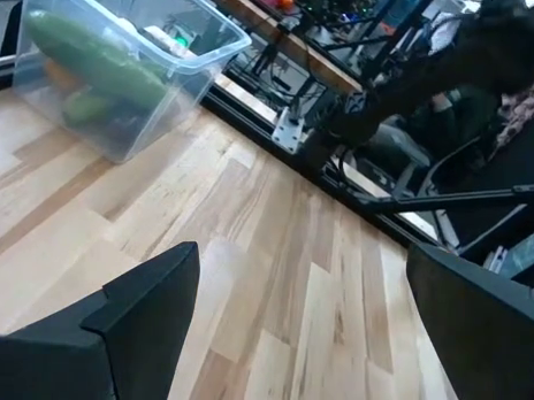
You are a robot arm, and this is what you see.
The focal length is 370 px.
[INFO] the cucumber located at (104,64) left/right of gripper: left
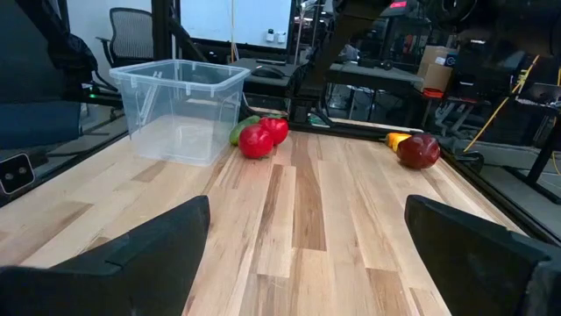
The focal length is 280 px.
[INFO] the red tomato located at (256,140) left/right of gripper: left
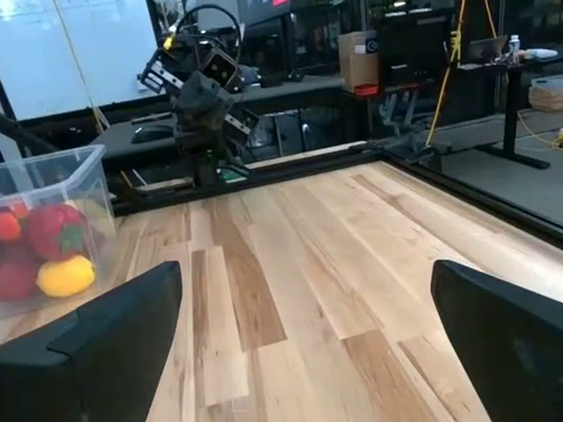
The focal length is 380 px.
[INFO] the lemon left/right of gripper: left
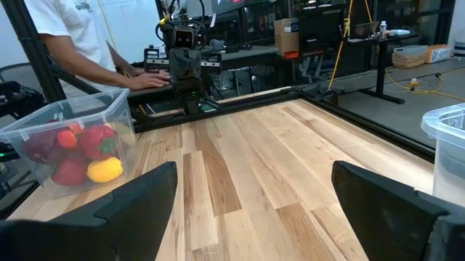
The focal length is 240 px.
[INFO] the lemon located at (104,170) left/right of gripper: left
